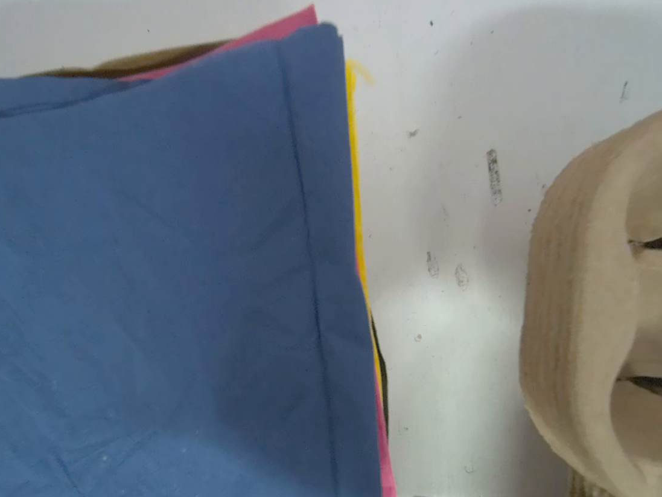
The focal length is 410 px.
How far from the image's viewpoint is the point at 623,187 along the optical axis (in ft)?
0.42

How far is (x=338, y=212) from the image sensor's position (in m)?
0.11

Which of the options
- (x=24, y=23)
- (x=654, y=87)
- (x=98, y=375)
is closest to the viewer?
(x=98, y=375)

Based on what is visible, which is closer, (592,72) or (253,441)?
(253,441)

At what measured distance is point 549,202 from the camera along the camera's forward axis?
14.9 centimetres

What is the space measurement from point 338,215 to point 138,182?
0.06 metres

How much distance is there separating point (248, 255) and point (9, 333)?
0.08 meters

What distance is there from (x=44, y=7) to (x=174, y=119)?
4.98 inches

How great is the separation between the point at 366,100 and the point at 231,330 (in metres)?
0.12

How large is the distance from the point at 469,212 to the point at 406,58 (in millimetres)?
68

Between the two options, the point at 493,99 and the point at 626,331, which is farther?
the point at 493,99

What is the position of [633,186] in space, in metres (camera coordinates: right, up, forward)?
(0.078, 0.015, 0.128)

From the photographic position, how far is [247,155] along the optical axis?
0.12m

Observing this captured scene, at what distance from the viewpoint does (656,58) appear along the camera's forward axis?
0.21m

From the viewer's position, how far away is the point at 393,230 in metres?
0.18

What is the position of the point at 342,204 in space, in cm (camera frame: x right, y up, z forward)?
(0.2, 1.1, 11.3)

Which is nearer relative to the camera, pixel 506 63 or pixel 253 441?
pixel 253 441

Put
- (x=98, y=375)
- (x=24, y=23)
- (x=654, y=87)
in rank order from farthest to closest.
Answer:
(x=654, y=87) > (x=24, y=23) > (x=98, y=375)

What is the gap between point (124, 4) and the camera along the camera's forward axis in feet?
0.59

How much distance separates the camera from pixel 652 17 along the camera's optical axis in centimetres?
20.8

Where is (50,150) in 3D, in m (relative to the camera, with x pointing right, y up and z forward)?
(-0.085, 0.028, 0.112)

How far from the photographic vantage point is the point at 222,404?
0.367 ft

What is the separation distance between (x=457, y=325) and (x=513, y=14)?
0.416ft
